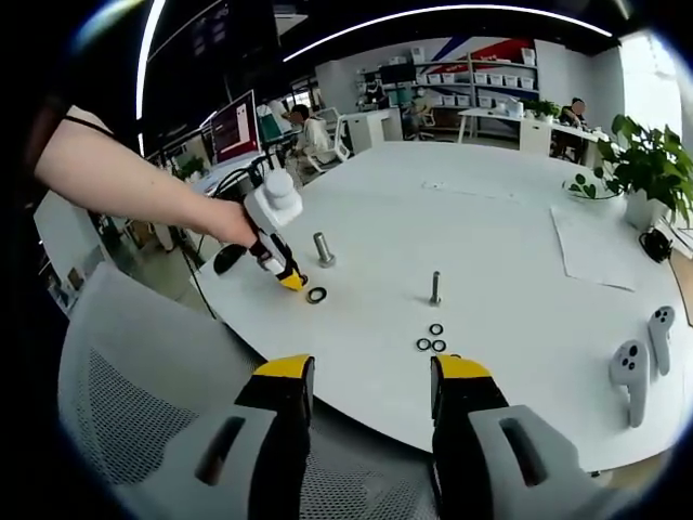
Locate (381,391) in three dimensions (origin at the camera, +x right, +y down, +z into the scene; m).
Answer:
(0.022, 0.155, 0.234)

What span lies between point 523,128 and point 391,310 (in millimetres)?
2979

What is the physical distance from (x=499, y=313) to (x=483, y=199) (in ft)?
1.155

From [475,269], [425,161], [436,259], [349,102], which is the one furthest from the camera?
[349,102]

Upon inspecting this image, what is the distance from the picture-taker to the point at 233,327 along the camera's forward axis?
35.0cm

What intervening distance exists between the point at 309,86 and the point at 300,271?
681.1 cm

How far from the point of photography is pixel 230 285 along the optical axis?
0.449 m

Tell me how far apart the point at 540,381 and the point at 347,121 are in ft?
14.128

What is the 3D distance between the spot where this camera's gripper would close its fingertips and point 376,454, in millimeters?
162

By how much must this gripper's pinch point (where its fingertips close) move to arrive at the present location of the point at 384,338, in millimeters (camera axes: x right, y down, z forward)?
(18, 51, 163)

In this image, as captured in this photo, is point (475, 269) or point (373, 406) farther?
point (475, 269)

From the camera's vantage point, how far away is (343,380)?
0.830 ft

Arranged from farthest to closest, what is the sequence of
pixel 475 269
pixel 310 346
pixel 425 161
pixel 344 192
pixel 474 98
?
pixel 474 98 > pixel 425 161 > pixel 344 192 > pixel 475 269 > pixel 310 346

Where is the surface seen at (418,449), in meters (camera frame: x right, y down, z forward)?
(0.058, 0.199, 0.172)

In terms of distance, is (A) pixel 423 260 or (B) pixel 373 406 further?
(A) pixel 423 260

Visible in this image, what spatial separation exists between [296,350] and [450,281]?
25.6 centimetres

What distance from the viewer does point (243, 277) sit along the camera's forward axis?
0.459 meters

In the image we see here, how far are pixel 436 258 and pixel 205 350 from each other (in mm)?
413

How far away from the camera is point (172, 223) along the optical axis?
225mm

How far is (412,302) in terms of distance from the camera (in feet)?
1.074

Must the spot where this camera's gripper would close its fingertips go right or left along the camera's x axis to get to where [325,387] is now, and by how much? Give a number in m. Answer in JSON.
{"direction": "left", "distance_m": 0.058}

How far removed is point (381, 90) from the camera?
14.049 feet

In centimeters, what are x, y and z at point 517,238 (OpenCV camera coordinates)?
(30.8, -3.9, 38.3)

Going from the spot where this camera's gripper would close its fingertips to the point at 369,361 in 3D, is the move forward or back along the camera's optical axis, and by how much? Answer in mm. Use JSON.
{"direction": "forward", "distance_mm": 141}

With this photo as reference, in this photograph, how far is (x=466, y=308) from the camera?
29.8 cm

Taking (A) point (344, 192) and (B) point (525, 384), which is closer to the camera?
(B) point (525, 384)

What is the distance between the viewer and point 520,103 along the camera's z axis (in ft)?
6.603
